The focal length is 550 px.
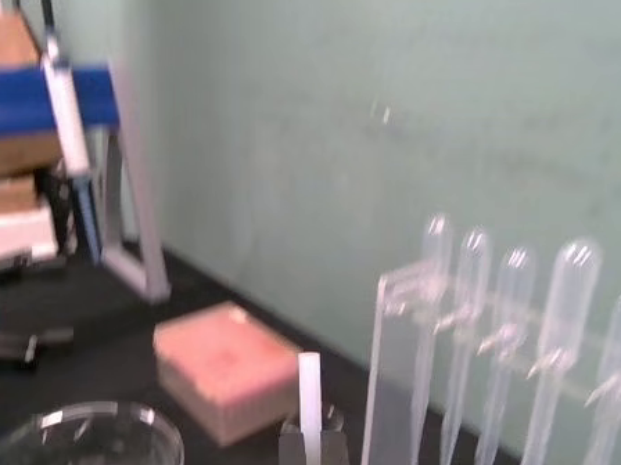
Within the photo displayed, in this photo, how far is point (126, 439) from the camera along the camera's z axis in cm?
28.3

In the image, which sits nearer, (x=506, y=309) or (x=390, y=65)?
(x=506, y=309)

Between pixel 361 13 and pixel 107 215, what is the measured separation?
1.483 ft

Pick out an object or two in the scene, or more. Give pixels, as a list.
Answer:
- rod (311,414)

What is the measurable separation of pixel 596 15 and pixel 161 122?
0.998 m

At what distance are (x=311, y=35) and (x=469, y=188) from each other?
36.1cm

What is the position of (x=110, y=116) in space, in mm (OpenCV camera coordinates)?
(-227, -131, 610)

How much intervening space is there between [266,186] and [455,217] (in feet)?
1.383

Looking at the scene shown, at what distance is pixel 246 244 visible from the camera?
1151mm

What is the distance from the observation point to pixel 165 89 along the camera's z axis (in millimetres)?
1266

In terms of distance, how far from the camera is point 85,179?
1.886 ft

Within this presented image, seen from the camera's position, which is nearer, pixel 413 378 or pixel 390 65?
pixel 413 378

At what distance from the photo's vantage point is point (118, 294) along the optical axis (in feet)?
2.171

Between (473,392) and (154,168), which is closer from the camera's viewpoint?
(473,392)

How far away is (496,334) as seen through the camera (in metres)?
0.240

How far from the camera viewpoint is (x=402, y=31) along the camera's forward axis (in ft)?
2.432

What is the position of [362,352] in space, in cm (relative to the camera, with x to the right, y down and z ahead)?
(8.9, 20.9, 94.7)

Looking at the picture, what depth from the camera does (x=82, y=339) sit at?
1.843ft
